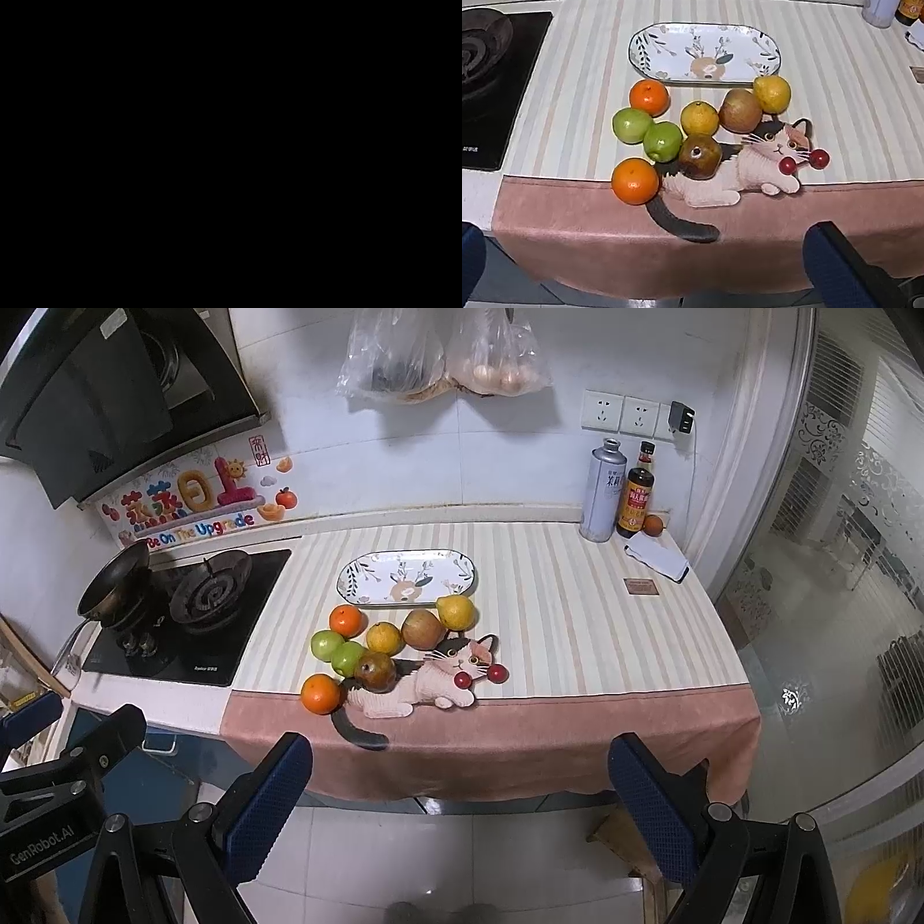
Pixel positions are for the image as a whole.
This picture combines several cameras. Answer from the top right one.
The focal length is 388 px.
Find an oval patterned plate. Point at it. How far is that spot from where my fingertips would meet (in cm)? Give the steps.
Where the fingertips would meet: pixel (642, 212), depth ≈ 13.1 cm
Oval patterned plate: pixel (704, 53), depth ≈ 71.8 cm
Ahead = object depth − fingertip depth = 71.8 − 13.1 = 58.7 cm
Right of the fingertips ≈ 11.7 cm
Down from the fingertips ≈ -14.3 cm
Distance = √(ahead² + right² + down²) = √(58.7² + 11.7² + (-14.3)²) = 61.5 cm
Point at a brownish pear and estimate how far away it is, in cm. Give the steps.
Location: (740, 109)
Edge pixels: (731, 132), (751, 92)
Apparent size = √((751 − 731)² + (132 − 92)²) = 45 px
True size ≈ 6.8 cm
Depth = focal length × true size ÷ apparent size = 388 × 6.8 ÷ 45 = 58.6 cm
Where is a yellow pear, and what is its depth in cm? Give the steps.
Location: (771, 93)
Edge pixels: (766, 76), (779, 114)
Apparent size = √((779 − 766)² + (114 − 76)²) = 40 px
True size ≈ 6.5 cm
Depth = focal length × true size ÷ apparent size = 388 × 6.5 ÷ 40 = 63.0 cm
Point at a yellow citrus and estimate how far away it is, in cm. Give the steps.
Location: (698, 118)
Edge pixels: (681, 118), (719, 118)
Apparent size = 719 − 681 = 38 px
True size ≈ 5.9 cm
Depth = focal length × true size ÷ apparent size = 388 × 5.9 ÷ 38 = 60.2 cm
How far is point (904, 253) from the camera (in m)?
0.543
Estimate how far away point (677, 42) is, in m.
0.738
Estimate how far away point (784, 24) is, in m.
0.781
